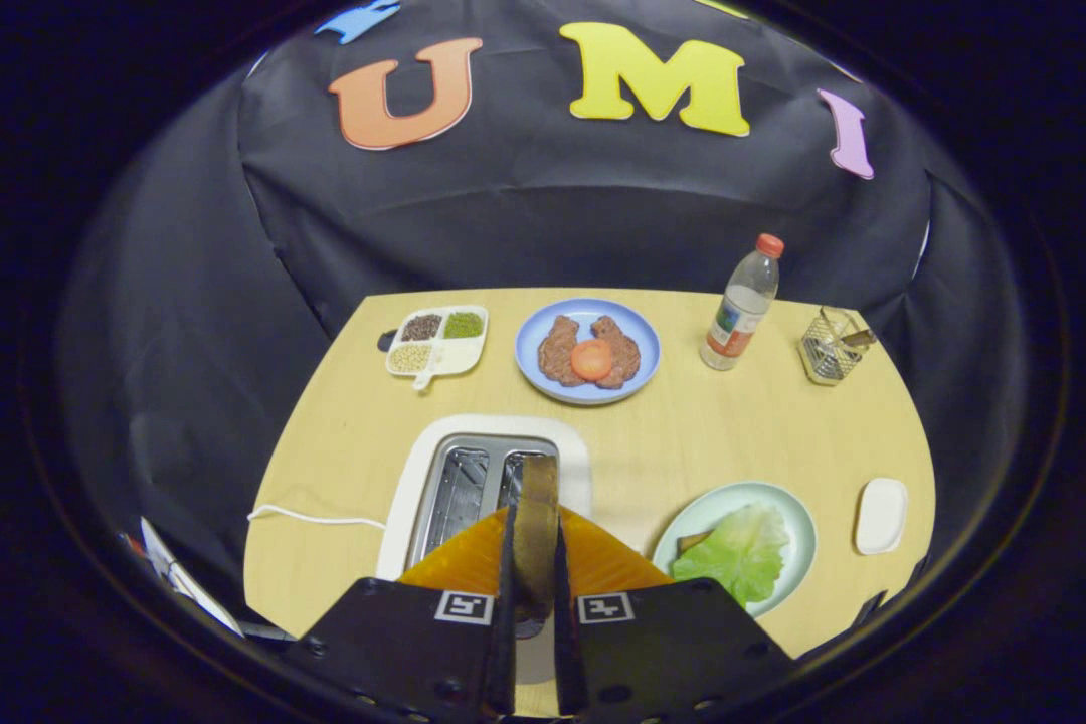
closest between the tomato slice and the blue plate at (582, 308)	the tomato slice
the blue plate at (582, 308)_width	8 inches
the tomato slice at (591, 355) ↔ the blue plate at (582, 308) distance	5 inches
